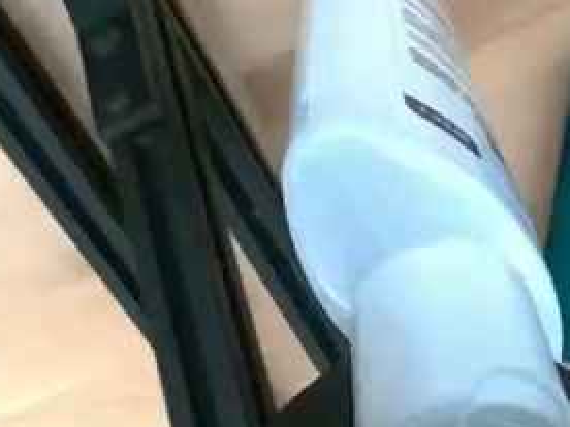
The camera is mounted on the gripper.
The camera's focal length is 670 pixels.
1. What distance separates the point at <325, 246> from the camera (centimetres)?
10.8
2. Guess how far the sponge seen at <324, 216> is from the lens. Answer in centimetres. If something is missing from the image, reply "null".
null
3. The small white bottle seen at <403, 194> is how far from the camera (centimetres)? If something is missing from the image, reply "null".
10.1
